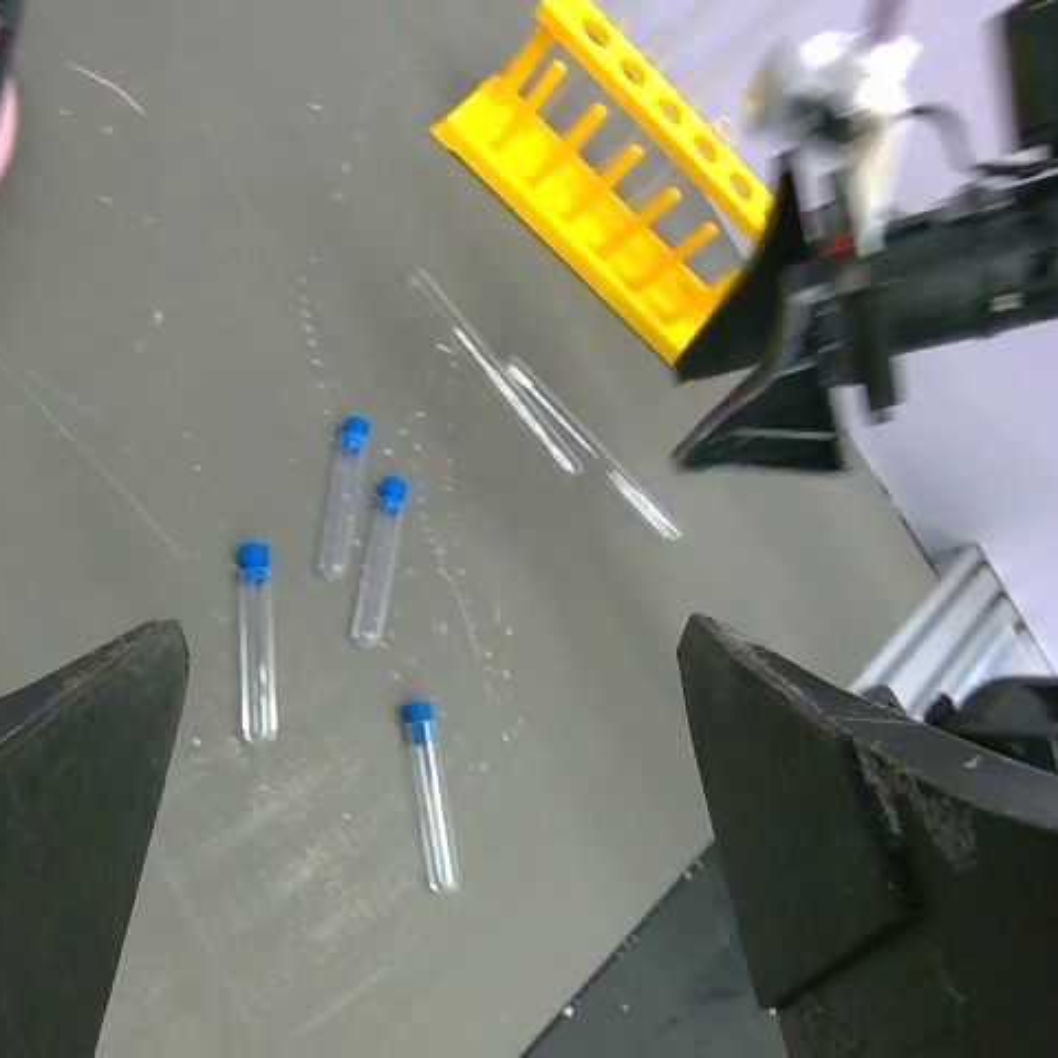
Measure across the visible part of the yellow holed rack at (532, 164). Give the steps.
True size ≈ 11.5 cm
Opposite edges: (549, 241), (685, 103)
Apparent size = √((685 - 549)² + (241 - 103)²) = 194 px
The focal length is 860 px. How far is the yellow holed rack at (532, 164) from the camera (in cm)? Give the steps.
Distance = focal length × true size / apparent size = 860 × 11.5 / 194 = 51.0 cm
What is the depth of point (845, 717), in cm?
9.6
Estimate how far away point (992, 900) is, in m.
0.07
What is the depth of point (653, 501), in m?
0.53
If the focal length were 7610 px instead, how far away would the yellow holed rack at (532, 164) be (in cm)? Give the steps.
Distance = focal length × true size / apparent size = 7610 × 11.5 / 194 = 451.1 cm
